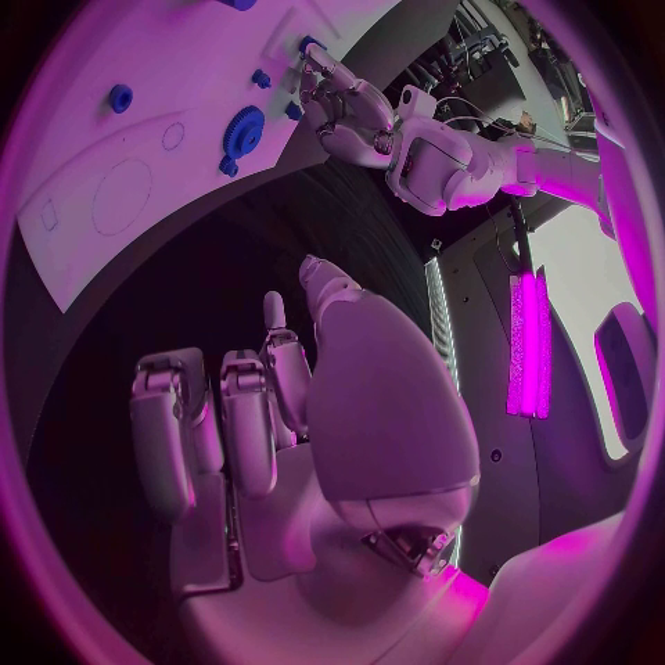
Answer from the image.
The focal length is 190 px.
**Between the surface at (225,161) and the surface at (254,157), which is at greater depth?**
surface at (254,157)

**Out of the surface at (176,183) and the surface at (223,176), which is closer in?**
surface at (176,183)

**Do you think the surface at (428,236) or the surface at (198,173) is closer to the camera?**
surface at (198,173)

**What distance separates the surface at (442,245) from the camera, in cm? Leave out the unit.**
226.1

